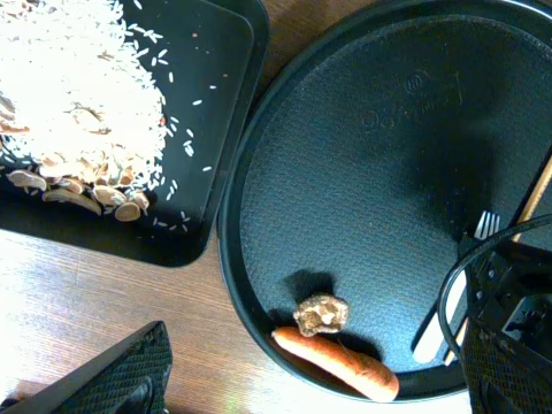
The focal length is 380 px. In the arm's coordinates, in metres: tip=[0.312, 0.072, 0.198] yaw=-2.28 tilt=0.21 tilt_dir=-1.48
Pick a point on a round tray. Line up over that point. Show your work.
Round tray: pixel (414, 115)
Going straight down, the gripper lands at: (278, 172)
Error right in the picture ~ 0.107 m
Error up in the picture ~ 0.043 m
Picture right, in the arm's axes = (cos(yaw), sin(yaw)) = (cos(-2.28), sin(-2.28)) = (-0.651, -0.759)
Picture up, in the arm's axes = (-sin(yaw), cos(yaw)) = (0.759, -0.651)
Move = error right * picture right + error up * picture up = 0.107 * (-0.651, -0.759) + 0.043 * (0.759, -0.651) = (-0.037, -0.109) m
Target = tip + move = (0.312, 0.072) + (-0.037, -0.109) = (0.275, -0.037) m
Distance to move = sqrt((-0.037)**2 + (-0.109)**2) = 0.115 m
Lined up before moving (within 0.02 m)? 0.115 >= 0.02, so no
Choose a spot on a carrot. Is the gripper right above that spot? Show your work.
Carrot: pixel (347, 363)
Going straight down, the gripper lands at: (278, 172)
Error right in the picture ~ 0.057 m
Error up in the picture ~ -0.170 m
Picture right, in the arm's axes = (cos(yaw), sin(yaw)) = (cos(-2.28), sin(-2.28)) = (-0.651, -0.759)
Picture up, in the arm's axes = (-sin(yaw), cos(yaw)) = (0.759, -0.651)
Move = error right * picture right + error up * picture up = 0.057 * (-0.651, -0.759) + (-0.170) * (0.759, -0.651) = (-0.166, 0.067) m
Target = tip + move = (0.312, 0.072) + (-0.166, 0.067) = (0.146, 0.139) m
Distance to move = sqrt((-0.166)**2 + 0.067**2) = 0.179 m
Lined up (within 0.02 m)? 0.179 >= 0.02, so no
